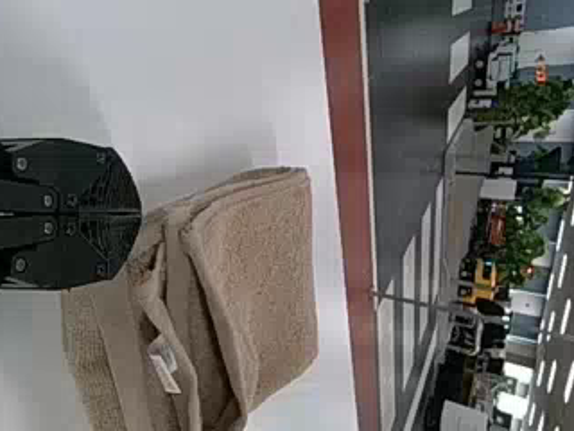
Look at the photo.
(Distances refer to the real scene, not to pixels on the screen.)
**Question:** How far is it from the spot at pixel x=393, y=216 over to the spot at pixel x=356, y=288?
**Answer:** Around 1.12 meters.

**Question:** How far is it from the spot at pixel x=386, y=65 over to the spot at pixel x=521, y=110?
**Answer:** Around 5.87 meters.

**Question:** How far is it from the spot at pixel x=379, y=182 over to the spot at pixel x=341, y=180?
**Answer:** Around 0.92 meters.

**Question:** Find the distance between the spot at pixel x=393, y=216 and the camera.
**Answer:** Around 4.03 meters.

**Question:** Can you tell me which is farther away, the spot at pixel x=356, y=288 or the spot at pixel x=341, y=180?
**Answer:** The spot at pixel x=356, y=288.

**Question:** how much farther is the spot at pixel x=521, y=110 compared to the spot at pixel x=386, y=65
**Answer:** Around 4.45 meters.

